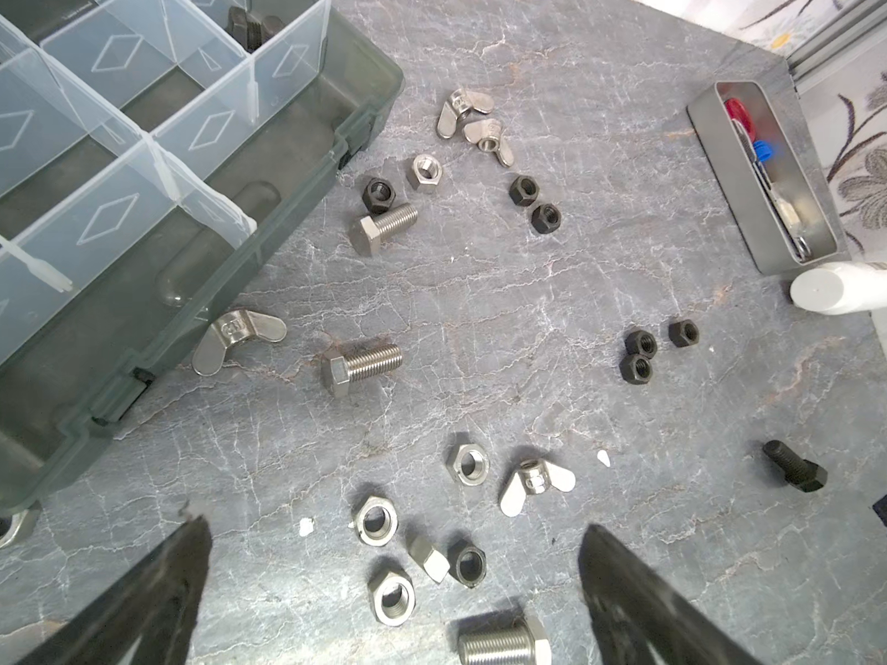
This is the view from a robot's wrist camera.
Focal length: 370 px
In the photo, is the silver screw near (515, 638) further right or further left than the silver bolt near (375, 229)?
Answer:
Right
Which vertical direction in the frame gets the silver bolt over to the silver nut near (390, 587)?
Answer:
Down
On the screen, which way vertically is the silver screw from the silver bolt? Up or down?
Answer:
Down
